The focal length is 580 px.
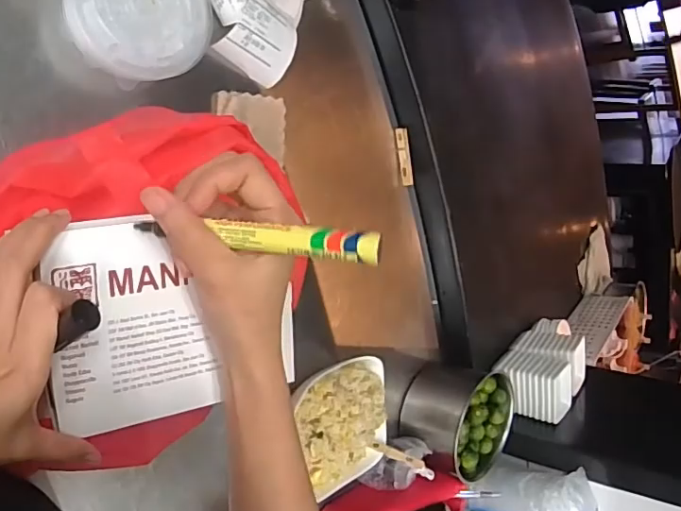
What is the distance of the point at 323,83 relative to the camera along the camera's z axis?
661 millimetres

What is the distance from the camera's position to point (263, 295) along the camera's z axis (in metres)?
0.31

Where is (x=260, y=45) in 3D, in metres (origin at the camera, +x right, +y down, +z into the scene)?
(-0.069, -0.208, 0.545)

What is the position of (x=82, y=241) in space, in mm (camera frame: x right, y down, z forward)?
(-139, -9, 295)

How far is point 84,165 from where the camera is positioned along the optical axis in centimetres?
37.5

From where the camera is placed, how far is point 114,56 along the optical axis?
42.4 centimetres

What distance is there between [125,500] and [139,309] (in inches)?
10.91

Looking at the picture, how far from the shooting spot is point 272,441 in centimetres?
34.2

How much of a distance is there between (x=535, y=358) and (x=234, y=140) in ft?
2.02

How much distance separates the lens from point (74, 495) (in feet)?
1.49

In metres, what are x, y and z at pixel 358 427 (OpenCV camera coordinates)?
(0.024, 0.187, 0.624)

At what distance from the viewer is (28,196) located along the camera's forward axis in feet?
1.15

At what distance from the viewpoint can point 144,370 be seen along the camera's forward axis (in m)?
0.33

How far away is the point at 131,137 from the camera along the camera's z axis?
0.40m
